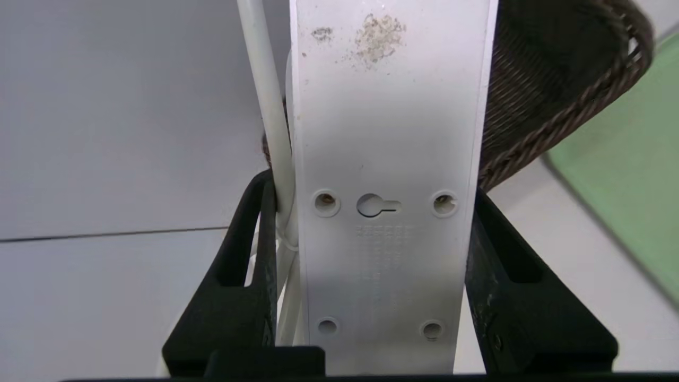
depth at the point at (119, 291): 0.412 metres
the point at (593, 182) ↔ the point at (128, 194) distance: 0.476 metres
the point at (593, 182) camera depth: 0.286 metres
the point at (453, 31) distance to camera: 0.084 metres
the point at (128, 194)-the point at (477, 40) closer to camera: the point at (477, 40)
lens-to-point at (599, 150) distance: 0.285 metres
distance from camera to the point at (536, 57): 0.306 metres
